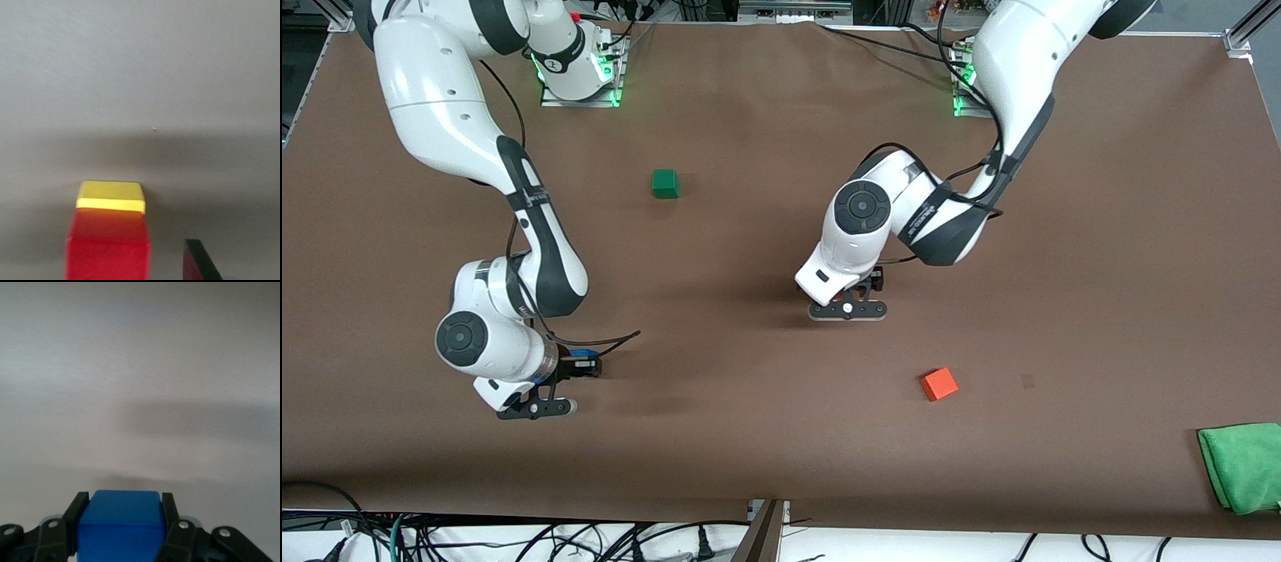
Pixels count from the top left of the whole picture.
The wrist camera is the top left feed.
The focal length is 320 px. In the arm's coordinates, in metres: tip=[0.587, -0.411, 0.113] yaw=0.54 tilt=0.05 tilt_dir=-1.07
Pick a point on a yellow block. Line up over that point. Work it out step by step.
Yellow block: at (111, 198)
Spot straight below the gripper: (98, 176)
Error right in the picture ≈ 0.012 m
Error up in the picture ≈ -0.006 m
Picture right, in the arm's axes = (cos(yaw), sin(yaw)) = (cos(0.54), sin(0.54)) = (0.858, 0.514)
Picture up, in the arm's axes = (-sin(yaw), cos(yaw)) = (-0.514, 0.858)
Move = error right * picture right + error up * picture up = 0.012 * (0.858, 0.514) + (-0.006) * (-0.514, 0.858) = (0.013, 0.001) m
Target = tip + move = (0.587, -0.411) + (0.013, 0.001) = (0.600, -0.410) m
Distance to move = sqrt(0.013^2 + 0.001^2) = 0.013 m
Lined up before moving (within 0.02 m)? 0.013 < 0.02, so yes
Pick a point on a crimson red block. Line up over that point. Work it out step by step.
Crimson red block: at (107, 271)
Spot straight below the gripper: (98, 176)
Error right in the picture ≈ 0.008 m
Error up in the picture ≈ -0.031 m
Picture right, in the arm's axes = (cos(yaw), sin(yaw)) = (cos(0.54), sin(0.54)) = (0.858, 0.514)
Picture up, in the arm's axes = (-sin(yaw), cos(yaw)) = (-0.514, 0.858)
Move = error right * picture right + error up * picture up = 0.008 * (0.858, 0.514) + (-0.031) * (-0.514, 0.858) = (0.023, -0.022) m
Target = tip + move = (0.587, -0.411) + (0.023, -0.022) = (0.610, -0.433) m
Distance to move = sqrt(0.023^2 + (-0.022)^2) = 0.032 m
Lined up before moving (within 0.02 m)? 0.032 >= 0.02, so no
